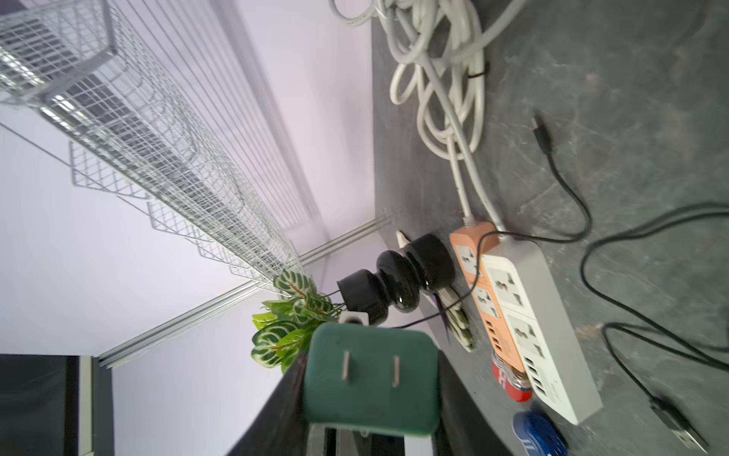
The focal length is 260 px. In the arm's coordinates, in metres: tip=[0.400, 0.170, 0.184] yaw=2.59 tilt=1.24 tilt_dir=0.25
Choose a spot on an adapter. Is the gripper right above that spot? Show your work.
Adapter: at (371, 375)
Spot straight below the gripper: (692, 175)
Error right in the image ≈ -0.001 m
Error up in the image ≈ 0.022 m (measured parallel to the ground, though from here the point appears below the landing spot)
Image right, in the arm's axes = (cos(yaw), sin(yaw)) = (cos(2.59), sin(2.59)) = (-0.852, 0.524)
Image up, in the arm's axes = (-sin(yaw), cos(yaw)) = (-0.524, -0.852)
Move = error right × image right + error up × image up = -0.001 × (-0.852, 0.524) + 0.022 × (-0.524, -0.852) = (-0.011, -0.019) m
New position = tip + move = (0.400, 0.170) + (-0.011, -0.019) = (0.389, 0.151) m
Distance to move = √((-0.011)² + (-0.019)²) = 0.022 m
Lined up (within 0.02 m)? 0.022 ≥ 0.02, so no
